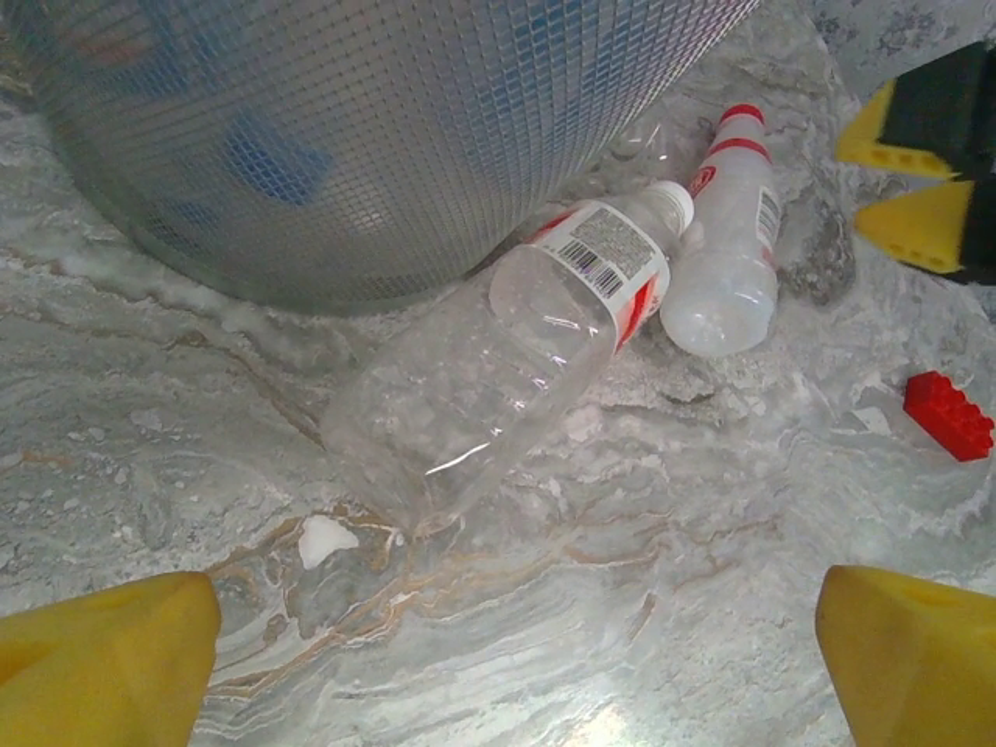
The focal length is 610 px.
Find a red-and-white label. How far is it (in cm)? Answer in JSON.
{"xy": [596, 241], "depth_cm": 25.6}
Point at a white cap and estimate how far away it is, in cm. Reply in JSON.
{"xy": [673, 190], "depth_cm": 31.8}
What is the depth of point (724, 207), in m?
0.32
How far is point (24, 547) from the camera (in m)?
0.19
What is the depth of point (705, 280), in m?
0.29
